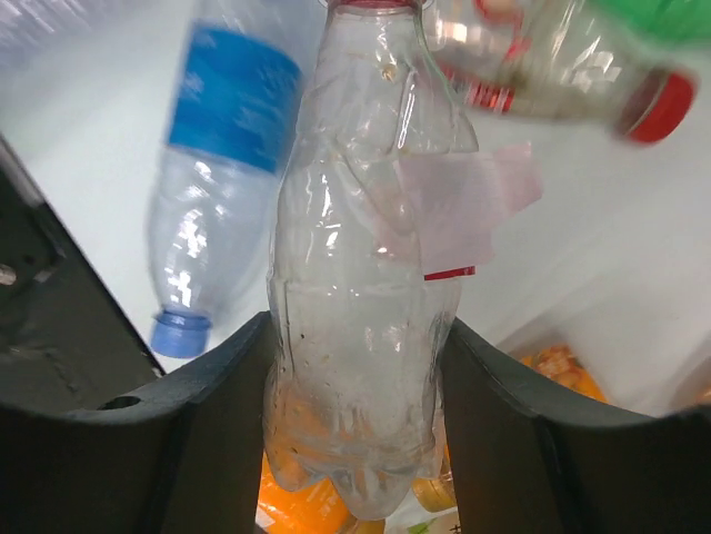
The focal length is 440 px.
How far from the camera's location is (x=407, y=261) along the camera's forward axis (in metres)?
0.116

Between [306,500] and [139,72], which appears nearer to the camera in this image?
[306,500]

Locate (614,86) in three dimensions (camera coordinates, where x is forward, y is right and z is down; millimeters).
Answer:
(226, 134, -97)

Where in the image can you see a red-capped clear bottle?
[356, 244]

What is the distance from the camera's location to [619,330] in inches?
10.27

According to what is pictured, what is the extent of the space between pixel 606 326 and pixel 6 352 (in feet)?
1.334

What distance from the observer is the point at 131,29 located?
293mm

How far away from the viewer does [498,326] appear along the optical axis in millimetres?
270

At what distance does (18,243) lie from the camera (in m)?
0.299

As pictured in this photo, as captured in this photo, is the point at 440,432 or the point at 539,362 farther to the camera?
the point at 539,362

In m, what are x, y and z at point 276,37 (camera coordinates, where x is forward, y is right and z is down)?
(0.258, -0.051, -0.139)

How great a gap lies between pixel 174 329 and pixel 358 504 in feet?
0.528

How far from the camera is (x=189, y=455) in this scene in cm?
6.8

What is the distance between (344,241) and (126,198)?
9.66 inches

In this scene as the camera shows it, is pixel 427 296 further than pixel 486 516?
Yes

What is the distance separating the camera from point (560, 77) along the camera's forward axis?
22.7cm

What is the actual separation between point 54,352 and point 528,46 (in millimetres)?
360

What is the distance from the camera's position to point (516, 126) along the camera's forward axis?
0.264m
